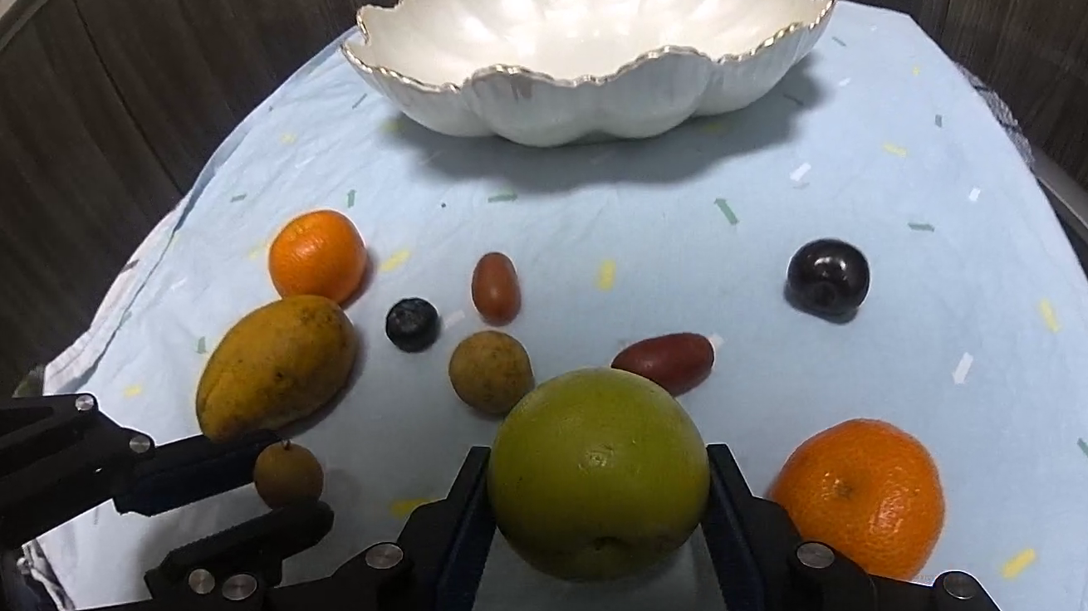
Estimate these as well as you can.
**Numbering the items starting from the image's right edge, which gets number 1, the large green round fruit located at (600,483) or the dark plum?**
the dark plum

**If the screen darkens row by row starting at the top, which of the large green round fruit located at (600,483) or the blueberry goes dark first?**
the blueberry

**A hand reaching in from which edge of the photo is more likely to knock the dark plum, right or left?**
right

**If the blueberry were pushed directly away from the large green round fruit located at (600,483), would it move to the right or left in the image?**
left

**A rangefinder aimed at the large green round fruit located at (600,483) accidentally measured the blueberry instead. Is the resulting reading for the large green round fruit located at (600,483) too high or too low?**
too high

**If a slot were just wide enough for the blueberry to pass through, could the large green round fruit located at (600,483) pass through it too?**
no

